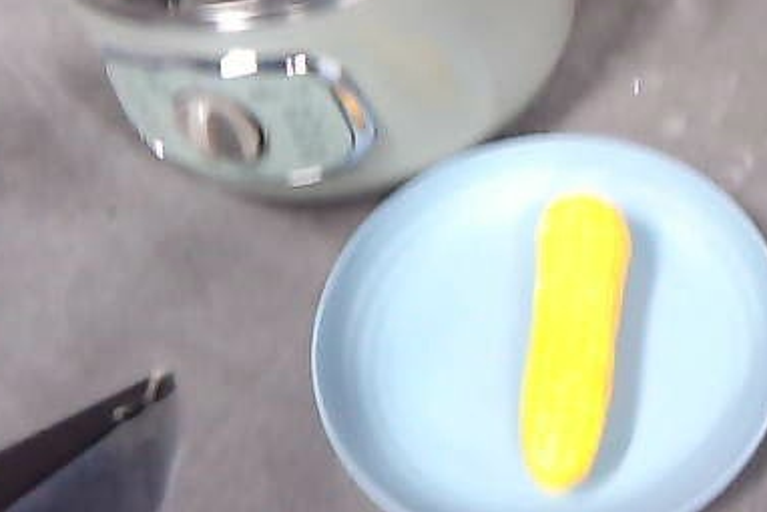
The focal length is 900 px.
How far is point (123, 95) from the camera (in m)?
0.413
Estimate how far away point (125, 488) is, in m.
0.111
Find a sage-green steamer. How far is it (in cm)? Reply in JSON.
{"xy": [424, 43], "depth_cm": 38.0}
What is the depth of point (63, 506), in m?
0.098
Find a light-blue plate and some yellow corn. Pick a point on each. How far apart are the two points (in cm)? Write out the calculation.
Light-blue plate: at (408, 346), depth ≈ 40.3 cm
Yellow corn: at (575, 308), depth ≈ 36.6 cm
Difference across the image ≈ 7.4 cm
Depth difference = 40.3 - 36.6 = 3.7 cm
Distance = √(difference across the image² + depth difference²) = √(7.4² + 3.7²) = 8.3 cm
